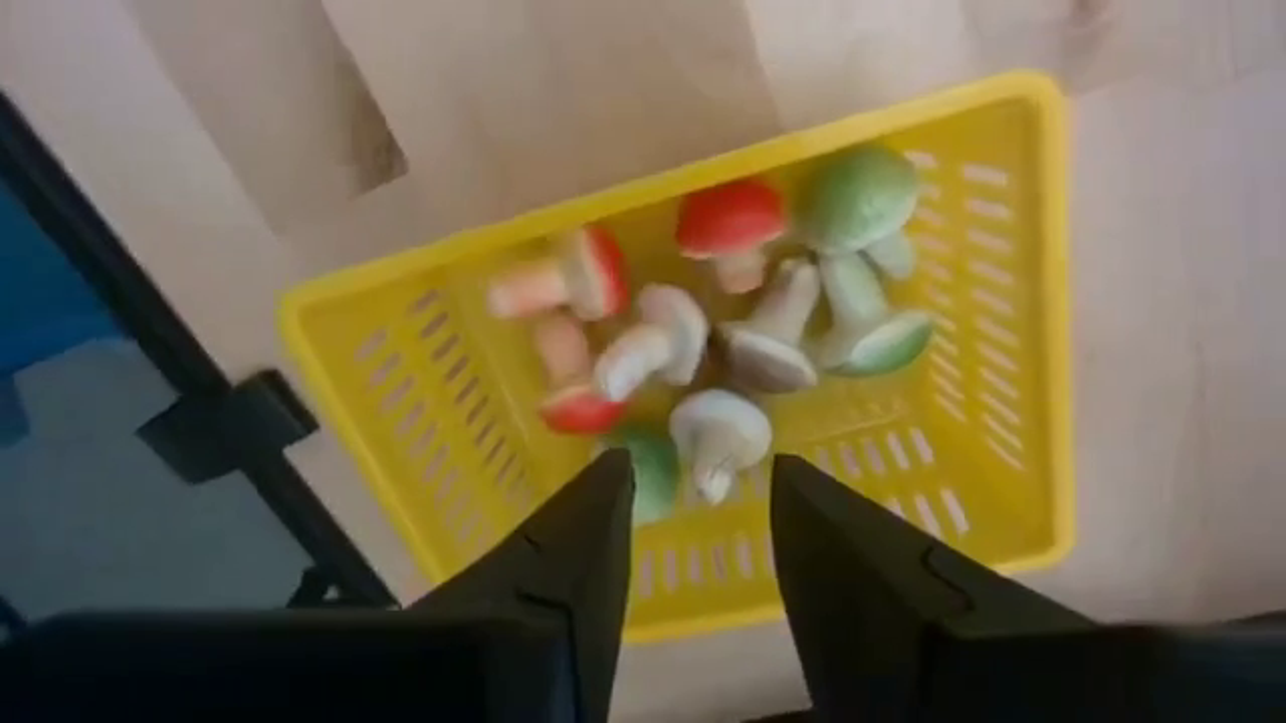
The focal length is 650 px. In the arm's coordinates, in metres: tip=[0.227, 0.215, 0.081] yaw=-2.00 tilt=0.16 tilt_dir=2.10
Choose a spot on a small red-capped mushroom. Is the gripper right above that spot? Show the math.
Small red-capped mushroom: pixel (577, 412)
Where the gripper would land: (713, 298)
Gap right in the image ≈ -0.035 m
Gap up in the image ≈ -0.025 m
Image right, in the arm's axes = (cos(yaw), sin(yaw)) = (cos(-2.00), sin(-2.00)) = (-0.416, -0.909)
Image up, in the arm's axes = (-sin(yaw), cos(yaw)) = (0.909, -0.416)
Move = gap right × image right + gap up × image up = -0.035 × (-0.416, -0.909) + (-0.025) × (0.909, -0.416) = (-0.008, 0.042) m
New position = tip + move = (0.227, 0.215) + (-0.008, 0.042) = (0.219, 0.257) m
Length of the move = √((-0.008)² + 0.042²) = 0.043 m
Lined up (within 0.02 m)? 0.043 ≥ 0.02, so no
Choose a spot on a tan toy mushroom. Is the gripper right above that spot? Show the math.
Tan toy mushroom: pixel (573, 280)
Where the gripper would land: (713, 298)
Gap right in the image ≈ -0.035 m
Gap up in the image ≈ 0.011 m
Image right, in the arm's axes = (cos(yaw), sin(yaw)) = (cos(-2.00), sin(-2.00)) = (-0.416, -0.909)
Image up, in the arm's axes = (-sin(yaw), cos(yaw)) = (0.909, -0.416)
Move = gap right × image right + gap up × image up = -0.035 × (-0.416, -0.909) + 0.011 × (0.909, -0.416) = (0.025, 0.027) m
New position = tip + move = (0.227, 0.215) + (0.025, 0.027) = (0.252, 0.242) m
Length of the move = √(0.025² + 0.027²) = 0.037 m
Lined up (within 0.02 m)? 0.037 ≥ 0.02, so no
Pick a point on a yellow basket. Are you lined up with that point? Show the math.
Yellow basket: pixel (945, 438)
Where the gripper would land: (713, 298)
Gap right in the image ≈ 0.067 m
Gap up in the image ≈ -0.035 m
Image right, in the arm's axes = (cos(yaw), sin(yaw)) = (cos(-2.00), sin(-2.00)) = (-0.416, -0.909)
Image up, in the arm's axes = (-sin(yaw), cos(yaw)) = (0.909, -0.416)
Move = gap right × image right + gap up × image up = 0.067 × (-0.416, -0.909) + (-0.035) × (0.909, -0.416) = (-0.060, -0.046) m
New position = tip + move = (0.227, 0.215) + (-0.060, -0.046) = (0.167, 0.169) m
Length of the move = √((-0.060)² + (-0.046)²) = 0.076 m
Lined up (within 0.02 m)? 0.076 ≥ 0.02, so no
